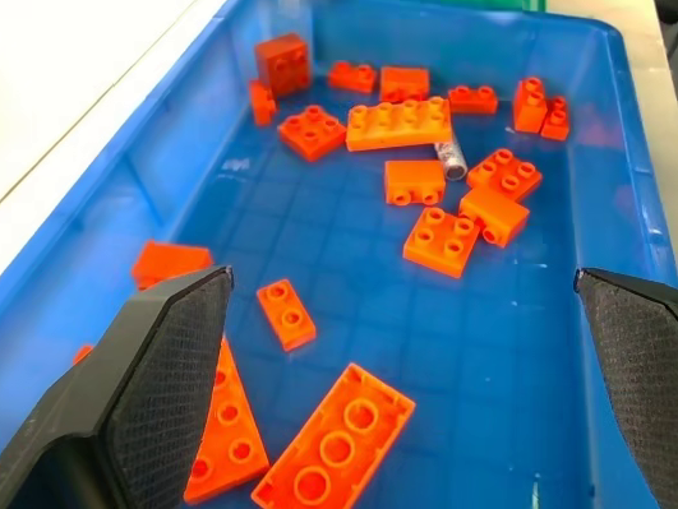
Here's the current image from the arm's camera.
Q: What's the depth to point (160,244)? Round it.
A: Point (160,244) sits 23 centimeters from the camera.
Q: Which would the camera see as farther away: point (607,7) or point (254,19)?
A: Of point (607,7) and point (254,19), the camera is farther from point (607,7).
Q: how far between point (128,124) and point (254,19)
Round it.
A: Taking depth into account, point (128,124) and point (254,19) are 13 centimeters apart.
